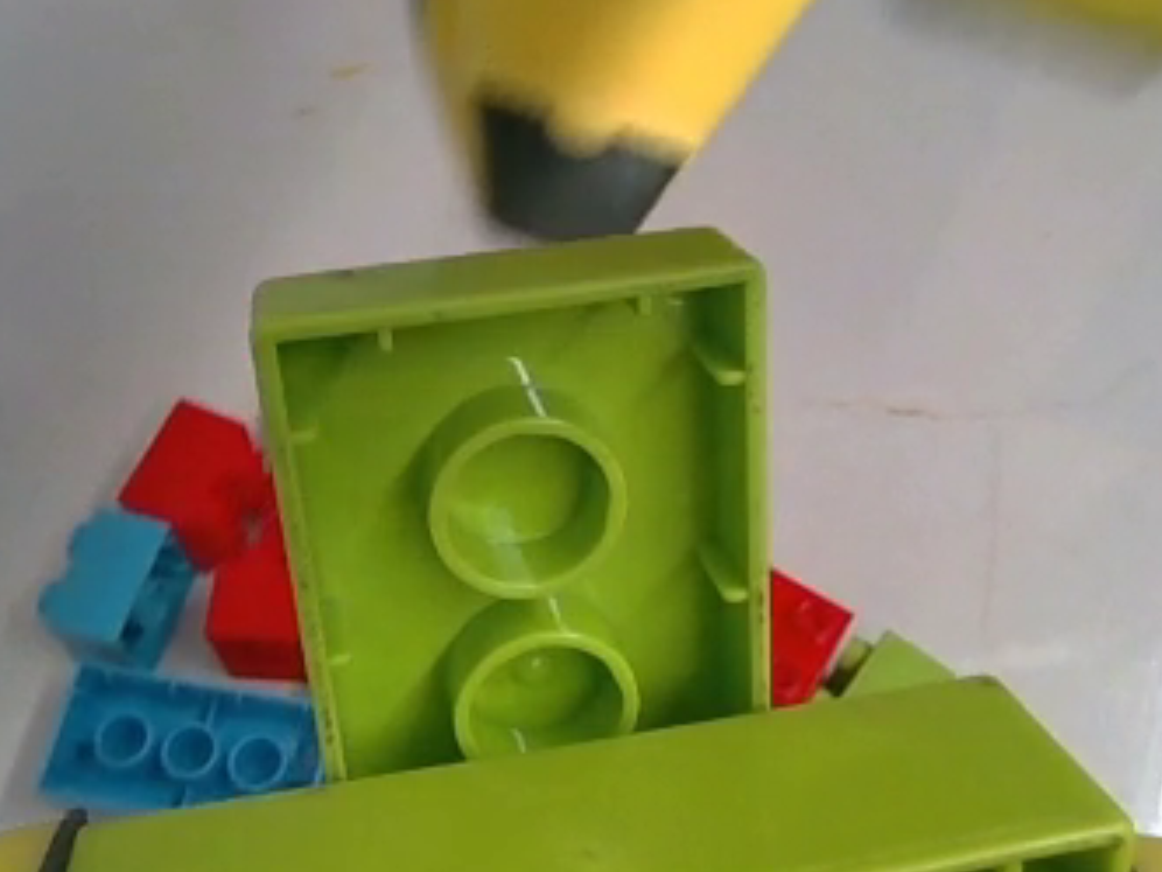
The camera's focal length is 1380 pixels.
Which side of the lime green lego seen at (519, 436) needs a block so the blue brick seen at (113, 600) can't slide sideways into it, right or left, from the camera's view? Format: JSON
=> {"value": "left"}
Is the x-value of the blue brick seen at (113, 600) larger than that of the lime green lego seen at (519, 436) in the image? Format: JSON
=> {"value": "no"}
